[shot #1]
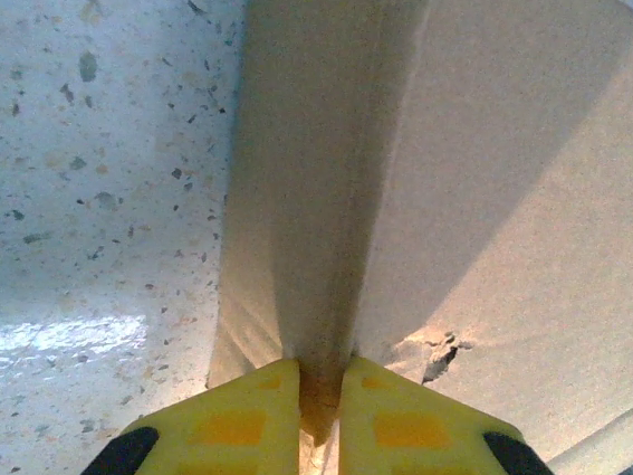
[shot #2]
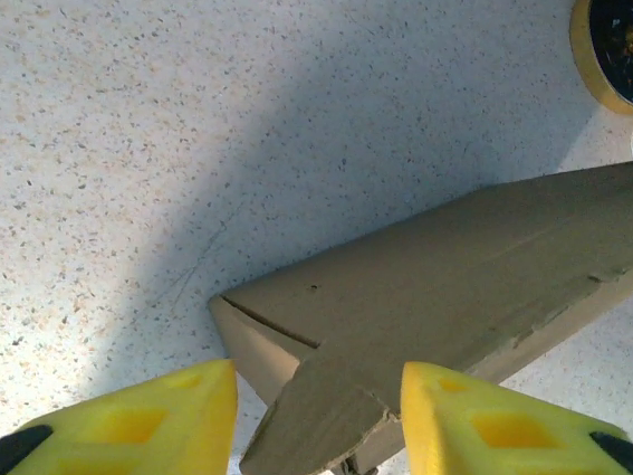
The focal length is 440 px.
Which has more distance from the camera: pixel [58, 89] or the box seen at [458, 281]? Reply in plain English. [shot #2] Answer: The more distant is pixel [58, 89].
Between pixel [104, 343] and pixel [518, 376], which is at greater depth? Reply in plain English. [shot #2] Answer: pixel [518, 376]
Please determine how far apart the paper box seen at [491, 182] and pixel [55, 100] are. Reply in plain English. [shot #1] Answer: Around 9.2 cm.
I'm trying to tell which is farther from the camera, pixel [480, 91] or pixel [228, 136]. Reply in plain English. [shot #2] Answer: It would be pixel [480, 91].
